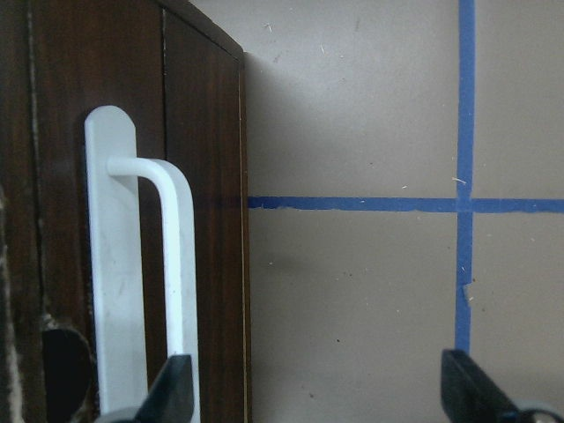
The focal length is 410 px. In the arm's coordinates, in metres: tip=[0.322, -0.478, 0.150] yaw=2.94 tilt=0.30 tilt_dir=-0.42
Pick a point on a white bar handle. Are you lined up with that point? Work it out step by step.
White bar handle: pixel (115, 163)
Where the gripper would land: (358, 282)
Offset right in the picture ≈ -0.078 m
Offset up in the picture ≈ 0.080 m
Picture right, in the arm's axes = (cos(yaw), sin(yaw)) = (cos(2.94), sin(2.94)) = (-0.980, 0.200)
Picture up, in the arm's axes = (-sin(yaw), cos(yaw)) = (-0.200, -0.980)
Move = offset right * picture right + offset up * picture up = -0.078 * (-0.980, 0.200) + 0.080 * (-0.200, -0.980) = (0.060, -0.094) m
Target = tip + move = (0.322, -0.478) + (0.060, -0.094) = (0.382, -0.572) m
Distance to move = sqrt(0.060^2 + (-0.094)^2) = 0.112 m
Lined up (within 0.02 m)? 0.112 >= 0.02, so no
